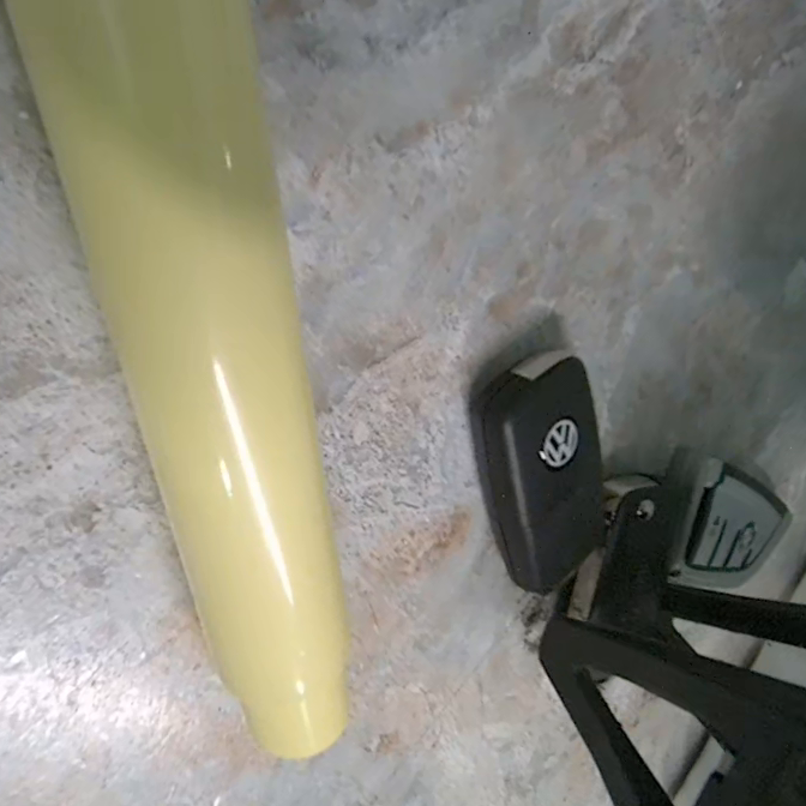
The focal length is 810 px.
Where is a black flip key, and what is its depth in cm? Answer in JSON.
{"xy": [534, 405], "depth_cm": 20.1}
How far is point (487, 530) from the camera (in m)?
0.23
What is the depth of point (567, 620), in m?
0.24
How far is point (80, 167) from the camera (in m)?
0.12
